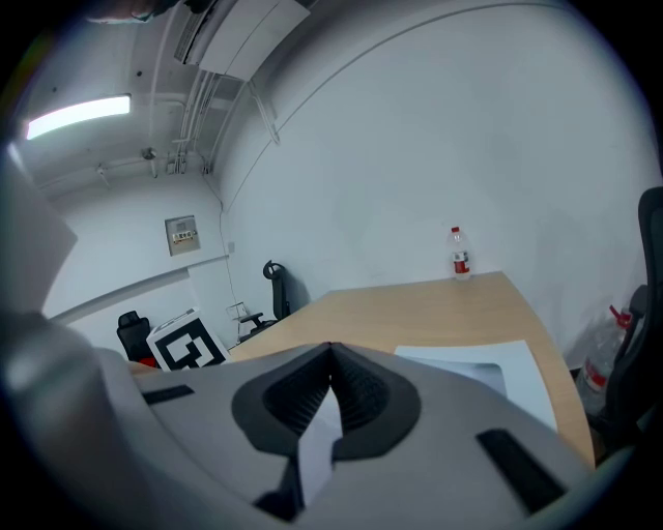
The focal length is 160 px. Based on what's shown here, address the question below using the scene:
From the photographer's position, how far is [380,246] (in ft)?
2.655

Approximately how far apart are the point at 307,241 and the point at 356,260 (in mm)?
420

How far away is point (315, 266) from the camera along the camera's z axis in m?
1.151

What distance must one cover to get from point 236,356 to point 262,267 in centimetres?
128.2

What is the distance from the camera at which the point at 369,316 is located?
0.571 m

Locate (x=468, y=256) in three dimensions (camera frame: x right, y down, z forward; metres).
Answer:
(0.590, -0.039, 0.556)

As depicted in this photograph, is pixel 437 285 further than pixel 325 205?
No

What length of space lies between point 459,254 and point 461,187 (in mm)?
282

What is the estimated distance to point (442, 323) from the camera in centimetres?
37.5

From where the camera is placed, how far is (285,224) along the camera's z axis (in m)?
1.232

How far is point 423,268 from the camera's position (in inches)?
27.64

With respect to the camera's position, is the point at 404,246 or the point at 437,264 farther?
the point at 404,246

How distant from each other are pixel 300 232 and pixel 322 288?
1.491 ft

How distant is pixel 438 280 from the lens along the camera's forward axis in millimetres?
659

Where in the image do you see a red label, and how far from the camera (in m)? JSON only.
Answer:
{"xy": [458, 255], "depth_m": 0.545}

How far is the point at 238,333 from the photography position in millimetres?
2082

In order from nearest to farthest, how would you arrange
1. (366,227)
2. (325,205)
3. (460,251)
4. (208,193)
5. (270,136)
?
(460,251)
(366,227)
(325,205)
(270,136)
(208,193)

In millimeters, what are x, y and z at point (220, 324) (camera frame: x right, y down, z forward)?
(-1690, 885, 1941)
